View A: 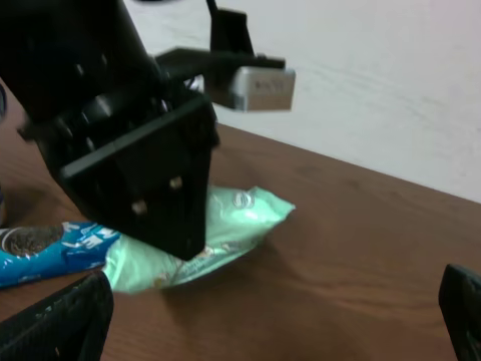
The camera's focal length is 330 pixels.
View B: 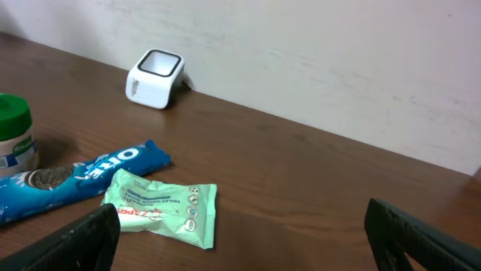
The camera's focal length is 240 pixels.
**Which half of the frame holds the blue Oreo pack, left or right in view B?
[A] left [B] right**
[A] left

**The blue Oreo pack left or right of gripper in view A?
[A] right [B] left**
[B] left

